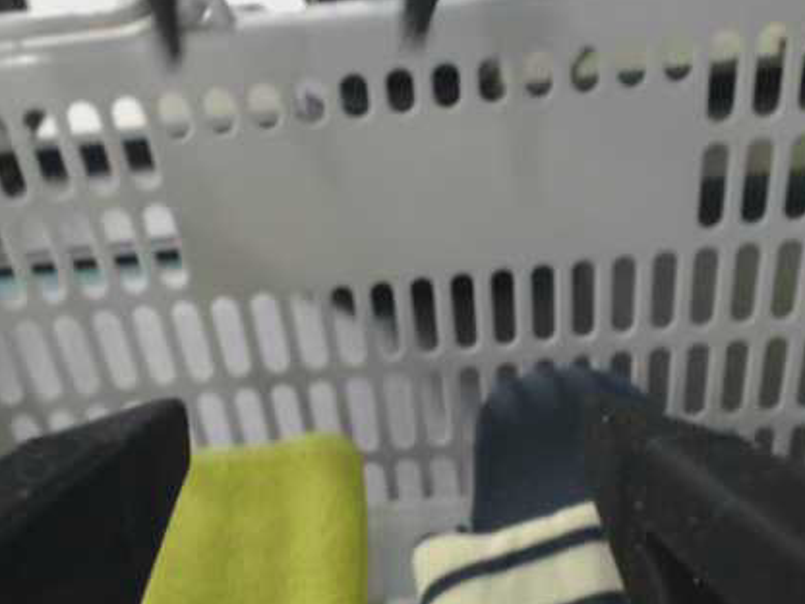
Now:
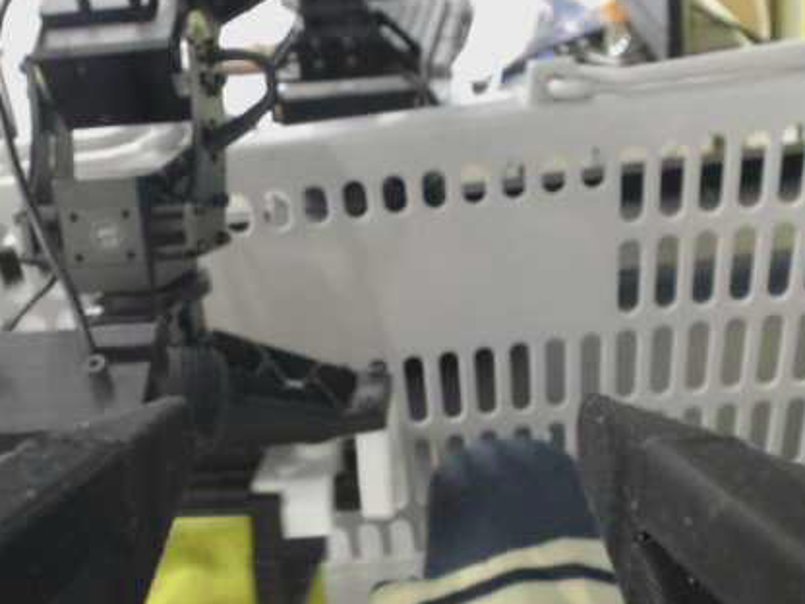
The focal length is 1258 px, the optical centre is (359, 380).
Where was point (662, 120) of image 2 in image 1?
[763, 2]
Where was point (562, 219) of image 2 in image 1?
[638, 119]
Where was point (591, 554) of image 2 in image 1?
hidden
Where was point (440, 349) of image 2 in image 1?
[492, 266]
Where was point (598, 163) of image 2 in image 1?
[684, 52]
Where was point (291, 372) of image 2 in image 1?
moved
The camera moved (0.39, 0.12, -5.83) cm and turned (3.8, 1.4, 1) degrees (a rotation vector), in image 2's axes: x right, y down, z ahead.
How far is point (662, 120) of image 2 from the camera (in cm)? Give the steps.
Same point in image 1: (763, 2)
Lens distortion: small
With the camera's turn undone = (763, 2) rotated by (-3.8, -1.4, -1) degrees = (717, 87)
Parallax in x = 717 - 662 = 55 px
Pixels from centre = 717 - 359 = 358 px
Depth = (focal length * move right - pixels from centre * move ahead) / parallax = (1258 * 0.39 - 358 * (-5.83)) / 55 = (490.62 - (-2087.14)) / 55 = 2577.76 / 55 = 46.9 cm
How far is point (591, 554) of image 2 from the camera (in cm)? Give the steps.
Same point in image 1: hidden, so can't triangulate
Estimated depth ≈ 38.8 cm
